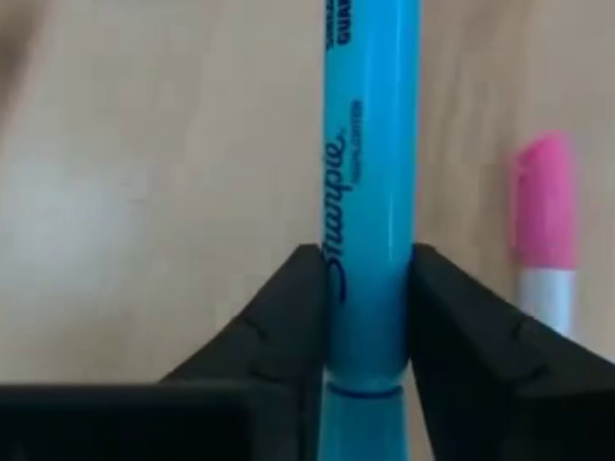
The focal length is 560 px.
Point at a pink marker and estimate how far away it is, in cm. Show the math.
Location: (545, 213)
Edge pixels: (511, 235), (574, 233)
Span in the image = sqrt((574 - 511)^2 + (235 - 233)^2) = 63 px
Actual span ≈ 1.6 cm
Distance from the camera = focal length * actual span / span in the image = 560 * 1.6 / 63 = 14.2 cm
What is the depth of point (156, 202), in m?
0.145
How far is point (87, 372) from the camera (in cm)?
13.6
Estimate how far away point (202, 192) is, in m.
0.147
